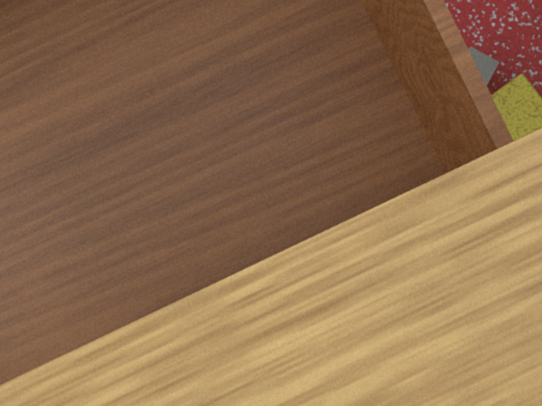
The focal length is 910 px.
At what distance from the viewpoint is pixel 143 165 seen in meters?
0.497

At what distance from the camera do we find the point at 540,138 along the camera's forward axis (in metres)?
0.348

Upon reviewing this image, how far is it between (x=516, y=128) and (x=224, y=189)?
53.3 cm

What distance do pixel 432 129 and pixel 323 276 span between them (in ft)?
0.548

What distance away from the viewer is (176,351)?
341mm

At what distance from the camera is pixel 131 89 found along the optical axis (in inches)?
19.67

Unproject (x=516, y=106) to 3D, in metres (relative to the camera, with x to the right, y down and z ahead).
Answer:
(0.256, -0.100, 0.946)

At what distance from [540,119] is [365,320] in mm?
664

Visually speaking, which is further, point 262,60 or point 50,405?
point 262,60

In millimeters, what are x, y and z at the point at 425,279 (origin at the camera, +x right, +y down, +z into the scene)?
(58, 29, 344)

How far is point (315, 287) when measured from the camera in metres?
0.343

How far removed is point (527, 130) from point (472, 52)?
9.9 cm

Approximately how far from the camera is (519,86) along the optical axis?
0.947 metres

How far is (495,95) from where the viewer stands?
94.6 cm

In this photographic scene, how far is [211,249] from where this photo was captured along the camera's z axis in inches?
19.45

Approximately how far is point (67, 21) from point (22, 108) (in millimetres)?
54

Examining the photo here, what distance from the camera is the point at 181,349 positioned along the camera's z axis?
34.1 centimetres

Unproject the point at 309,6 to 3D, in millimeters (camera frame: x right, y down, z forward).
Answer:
(21, -109, 504)
